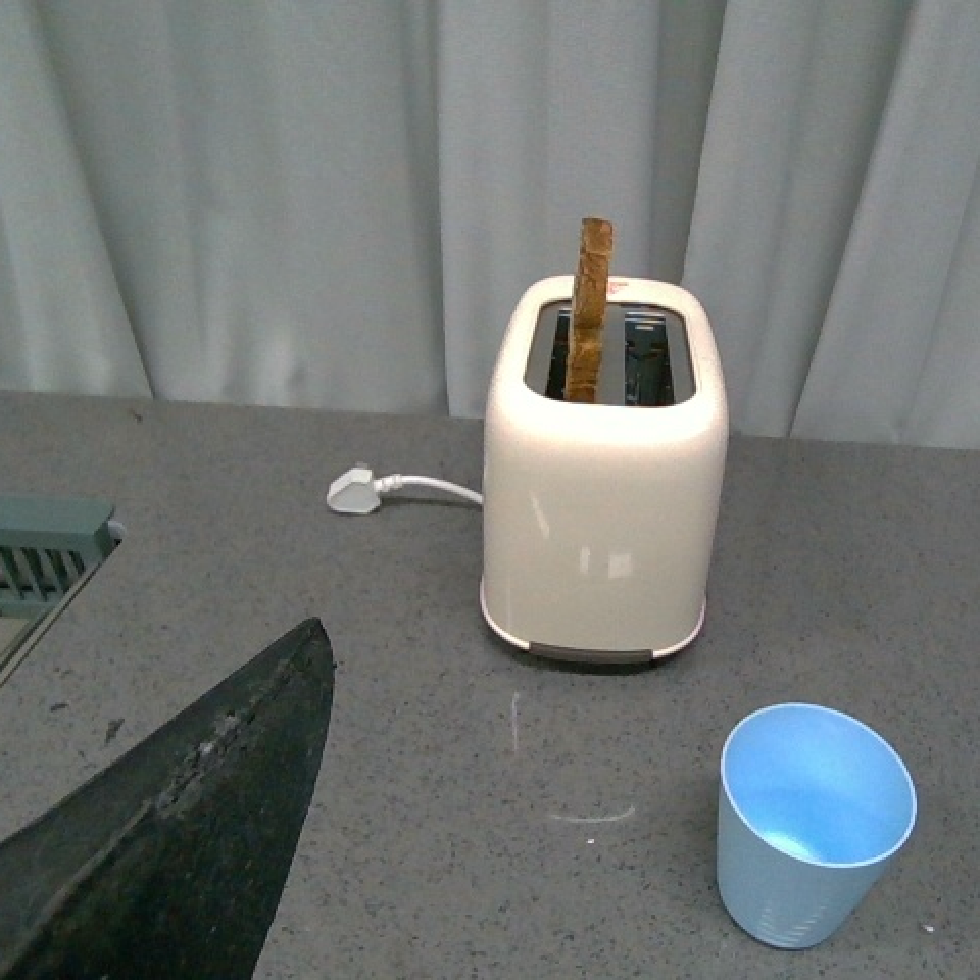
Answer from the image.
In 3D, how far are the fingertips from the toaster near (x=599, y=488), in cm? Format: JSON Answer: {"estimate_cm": 30.6}
